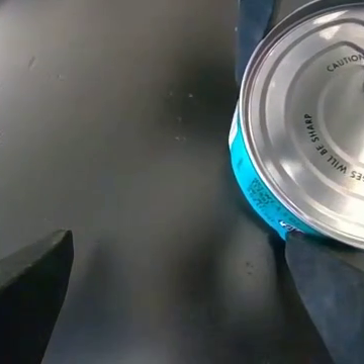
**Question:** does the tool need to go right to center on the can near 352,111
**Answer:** Yep.

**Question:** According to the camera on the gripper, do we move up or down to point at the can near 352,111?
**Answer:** up

